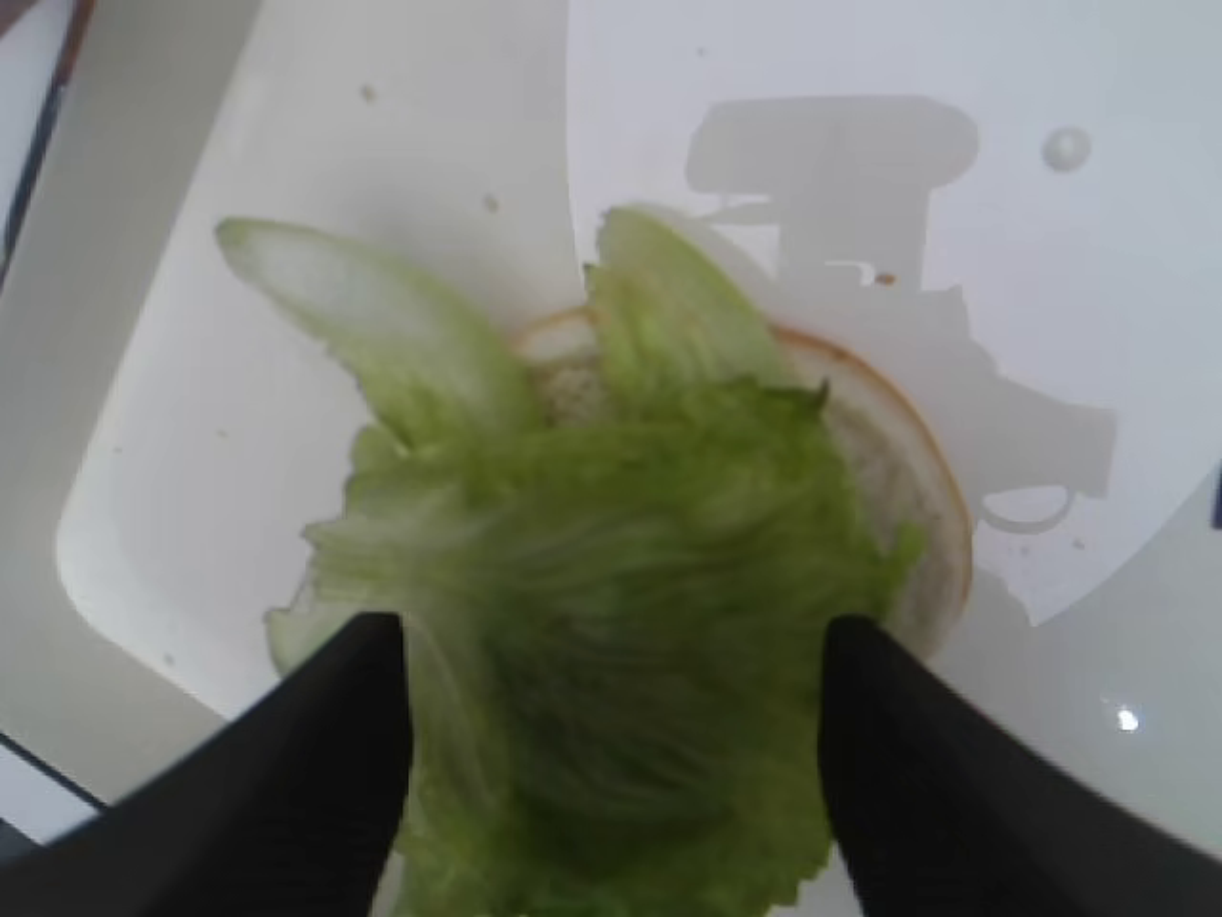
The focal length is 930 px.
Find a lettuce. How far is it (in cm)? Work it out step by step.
Pixel: (617, 591)
Edge pixels: (310, 574), (915, 556)
Apparent size = sqrt((915 - 310)^2 + (574 - 556)^2) = 605 px
True size ≈ 8.7 cm
Depth = focal length * true size / apparent size = 930 * 8.7 / 605 = 13.4 cm
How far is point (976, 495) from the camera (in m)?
0.147
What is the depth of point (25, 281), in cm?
15.0
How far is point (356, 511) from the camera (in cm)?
12.8
